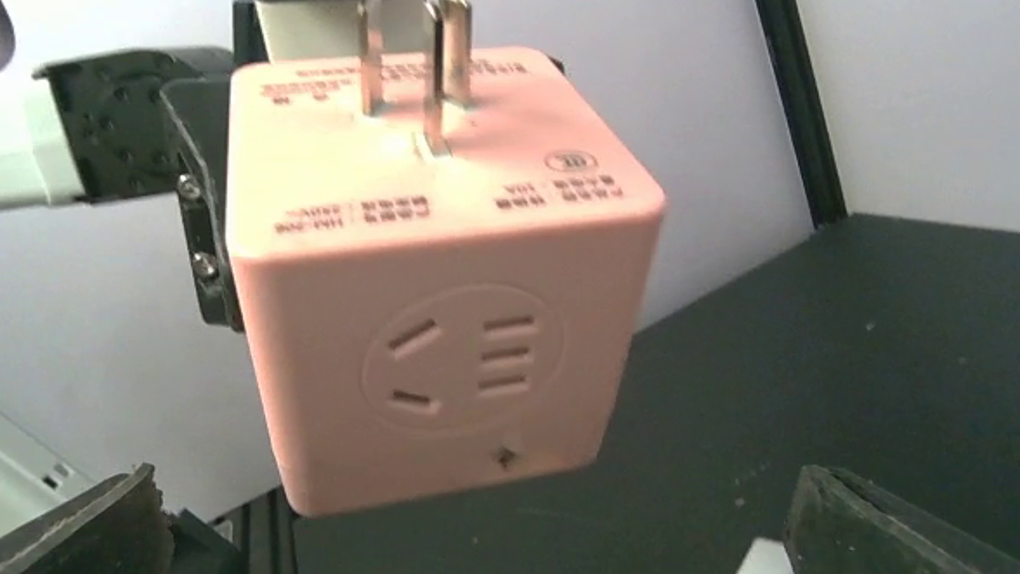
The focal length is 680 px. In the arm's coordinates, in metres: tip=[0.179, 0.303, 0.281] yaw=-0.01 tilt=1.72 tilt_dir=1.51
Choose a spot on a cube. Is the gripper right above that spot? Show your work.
Cube: pixel (448, 288)
Spot straight below the gripper: (477, 508)
Offset right in the picture ~ 0.008 m, ignoring height (the point only appears left of the landing spot because of the viewpoint)
Offset up in the picture ~ 0.005 m
Picture right, in the arm's axes = (cos(yaw), sin(yaw)) = (cos(-0.01), sin(-0.01)) = (1.000, -0.010)
Picture up, in the arm's axes = (-sin(yaw), cos(yaw)) = (0.010, 1.000)
Move = offset right * picture right + offset up * picture up = 0.008 * (1.000, -0.010) + 0.005 * (0.010, 1.000) = (0.008, 0.005) m
New position = tip + move = (0.179, 0.303) + (0.008, 0.005) = (0.187, 0.308) m
Distance to move = sqrt(0.008**2 + 0.005**2) = 0.009 m
Lined up (within 0.02 m)? 0.009 < 0.02, so yes
